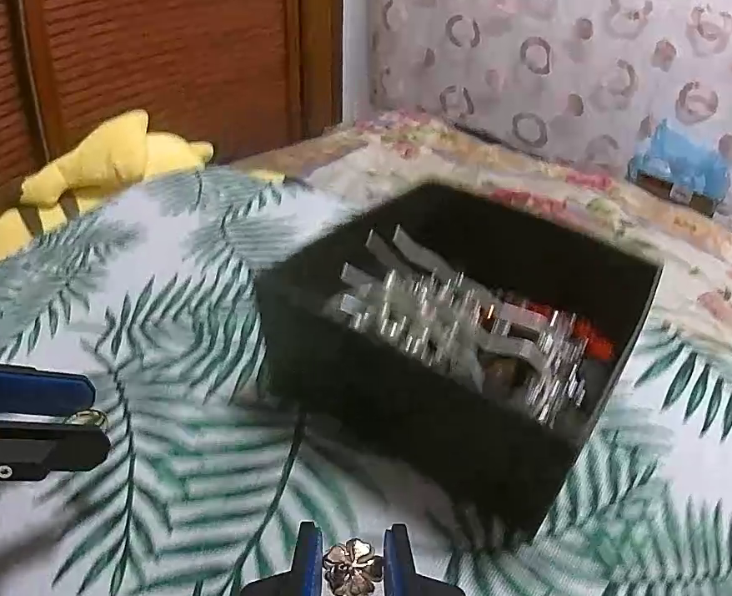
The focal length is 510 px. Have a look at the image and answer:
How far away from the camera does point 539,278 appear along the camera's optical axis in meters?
0.250

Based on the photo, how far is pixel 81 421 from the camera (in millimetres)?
180

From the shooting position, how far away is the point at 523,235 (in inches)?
9.77

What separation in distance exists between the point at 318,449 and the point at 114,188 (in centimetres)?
61.5

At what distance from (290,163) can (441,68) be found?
126.8cm

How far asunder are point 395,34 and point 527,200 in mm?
1370

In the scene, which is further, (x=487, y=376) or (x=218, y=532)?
(x=487, y=376)

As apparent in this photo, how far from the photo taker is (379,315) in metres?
0.232

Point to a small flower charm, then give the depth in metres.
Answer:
[353,567], 0.109 metres

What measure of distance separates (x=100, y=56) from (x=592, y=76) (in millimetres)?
1664

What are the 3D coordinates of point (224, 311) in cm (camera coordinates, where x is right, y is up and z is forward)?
(-7.5, -0.6, 26.8)

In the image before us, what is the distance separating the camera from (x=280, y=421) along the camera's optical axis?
0.206 meters

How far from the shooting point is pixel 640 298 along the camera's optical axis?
0.701 ft

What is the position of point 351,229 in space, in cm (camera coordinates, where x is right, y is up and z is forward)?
(-0.6, 3.1, 23.0)

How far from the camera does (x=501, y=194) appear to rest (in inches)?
45.83

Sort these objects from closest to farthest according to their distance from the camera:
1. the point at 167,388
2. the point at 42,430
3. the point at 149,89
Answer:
the point at 42,430, the point at 167,388, the point at 149,89

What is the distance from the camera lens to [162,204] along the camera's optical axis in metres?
0.394

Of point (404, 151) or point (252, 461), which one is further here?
point (404, 151)
